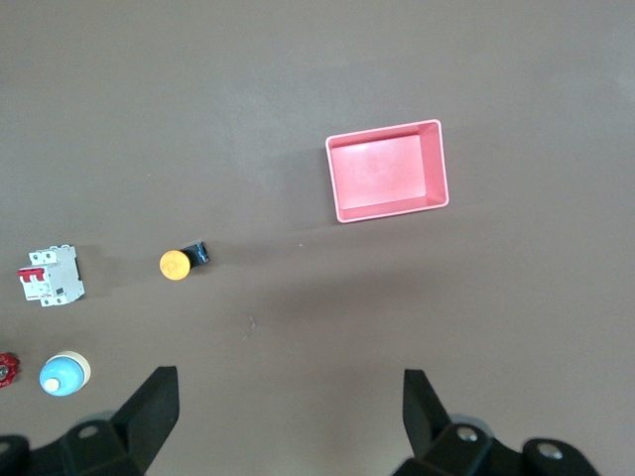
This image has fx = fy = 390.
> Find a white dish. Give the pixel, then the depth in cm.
I can't answer that: there isn't a white dish in the photo.
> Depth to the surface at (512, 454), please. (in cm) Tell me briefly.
In this image, the depth of the surface at (512, 454) is roughly 10.4 centimeters.
